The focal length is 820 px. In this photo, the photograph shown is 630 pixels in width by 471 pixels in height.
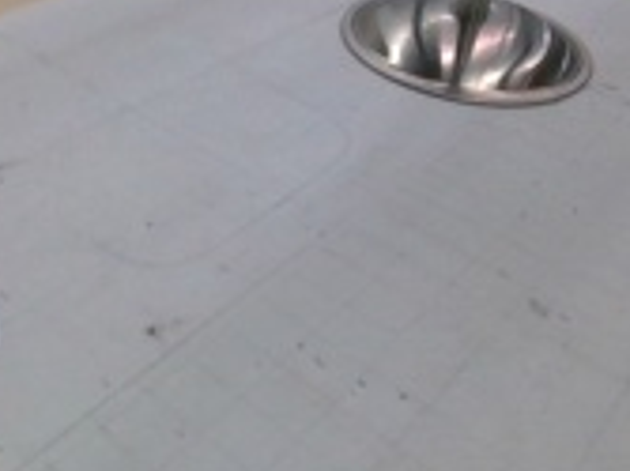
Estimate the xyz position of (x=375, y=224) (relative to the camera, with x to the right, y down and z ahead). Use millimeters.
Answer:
(25, -5, 353)

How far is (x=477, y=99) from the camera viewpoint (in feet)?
1.441

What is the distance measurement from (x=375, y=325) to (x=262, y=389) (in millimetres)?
53

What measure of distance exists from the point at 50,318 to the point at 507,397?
161 millimetres

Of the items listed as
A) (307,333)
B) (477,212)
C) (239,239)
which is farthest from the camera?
(477,212)

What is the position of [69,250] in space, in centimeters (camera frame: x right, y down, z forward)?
(-9.7, 0.6, 31.8)

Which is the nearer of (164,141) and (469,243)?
(469,243)

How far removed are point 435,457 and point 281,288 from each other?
87 mm

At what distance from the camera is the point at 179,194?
35.4cm

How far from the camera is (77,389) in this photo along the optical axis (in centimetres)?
26.8

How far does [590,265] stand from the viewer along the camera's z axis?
1.142 ft

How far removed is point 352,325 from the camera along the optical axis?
0.306m

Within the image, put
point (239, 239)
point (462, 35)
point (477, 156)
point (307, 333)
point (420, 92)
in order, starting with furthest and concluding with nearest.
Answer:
point (462, 35), point (420, 92), point (477, 156), point (239, 239), point (307, 333)

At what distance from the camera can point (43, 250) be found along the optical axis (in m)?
0.317

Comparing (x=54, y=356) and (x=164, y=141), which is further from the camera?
(x=164, y=141)

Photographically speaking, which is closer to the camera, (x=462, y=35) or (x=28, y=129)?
(x=28, y=129)

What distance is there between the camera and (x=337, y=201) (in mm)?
362

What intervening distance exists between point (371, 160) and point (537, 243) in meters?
0.085

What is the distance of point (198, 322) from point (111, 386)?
0.041 m

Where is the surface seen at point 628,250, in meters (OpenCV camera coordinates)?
(0.133, 0.006, 0.360)

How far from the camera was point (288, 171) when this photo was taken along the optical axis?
1.230ft

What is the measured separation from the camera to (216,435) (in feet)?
0.860

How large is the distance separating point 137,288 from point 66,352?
0.039 meters
